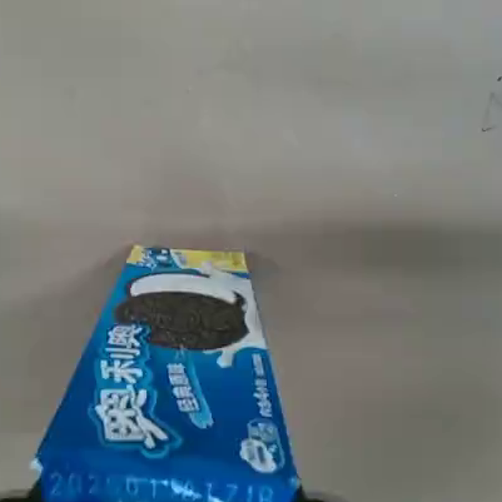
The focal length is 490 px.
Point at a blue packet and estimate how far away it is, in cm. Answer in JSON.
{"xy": [169, 480], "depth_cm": 9.7}
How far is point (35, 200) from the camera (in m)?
0.251
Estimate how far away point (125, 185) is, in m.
0.257
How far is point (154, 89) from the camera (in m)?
0.247
